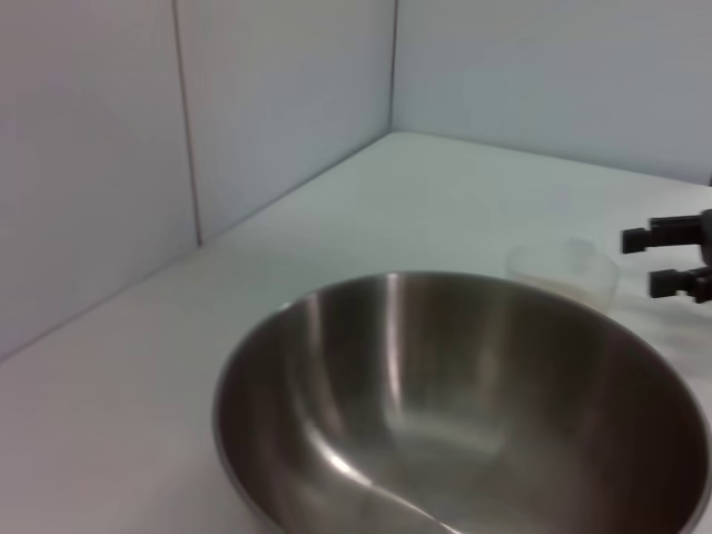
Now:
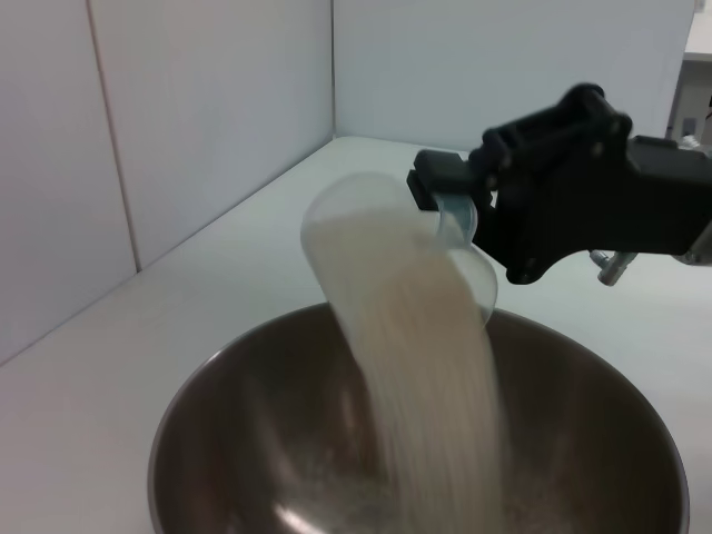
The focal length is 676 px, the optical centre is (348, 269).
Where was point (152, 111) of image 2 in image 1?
[224, 93]
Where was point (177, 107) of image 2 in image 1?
[247, 90]
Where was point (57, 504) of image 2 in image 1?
[122, 440]
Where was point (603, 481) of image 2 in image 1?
[637, 451]
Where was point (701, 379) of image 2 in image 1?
out of view
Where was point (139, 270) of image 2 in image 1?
[201, 243]
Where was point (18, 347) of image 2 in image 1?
[91, 303]
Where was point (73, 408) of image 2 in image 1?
[140, 359]
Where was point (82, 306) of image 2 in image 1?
[150, 271]
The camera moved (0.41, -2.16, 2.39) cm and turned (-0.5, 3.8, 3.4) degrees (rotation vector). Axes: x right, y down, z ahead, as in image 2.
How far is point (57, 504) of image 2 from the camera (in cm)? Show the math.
In image 1: (122, 440)
Lens distortion: small
Corrected for the turn = (122, 440) rotated by (0.5, -3.8, -3.4) degrees = (82, 453)
Parallax in y = 453 - 504 = -51 px
Pixels from centre = 453 - 269 = 184 px
Depth = (focal length * move down - pixels from centre * move ahead) / parallax = (676 * (-2.16) - 184 * 2.39) / (-51) = (-1460.16 - 439.76) / (-51) = -1899.92 / (-51) = 37.3 cm
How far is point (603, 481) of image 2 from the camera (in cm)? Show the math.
In image 1: (637, 451)
Lens distortion: small
Corrected for the turn = (637, 451) rotated by (0.5, -3.8, -3.4) degrees = (595, 424)
Parallax in y = 424 - 481 = -57 px
Pixels from centre = 424 - 269 = 155 px
Depth = (focal length * move down - pixels from centre * move ahead) / parallax = (676 * (-2.16) - 155 * 2.39) / (-57) = (-1460.16 - 370.45) / (-57) = -1830.61 / (-57) = 32.1 cm
